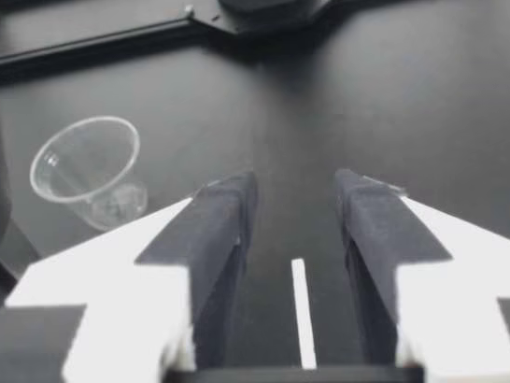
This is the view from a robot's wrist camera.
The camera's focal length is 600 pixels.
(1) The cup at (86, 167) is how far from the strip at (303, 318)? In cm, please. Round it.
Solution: Somewhere around 25 cm.
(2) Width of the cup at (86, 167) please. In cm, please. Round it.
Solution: Approximately 8 cm.
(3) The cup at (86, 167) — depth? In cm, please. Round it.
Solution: Roughly 54 cm.
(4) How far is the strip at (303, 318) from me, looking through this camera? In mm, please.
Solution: That's 437 mm.
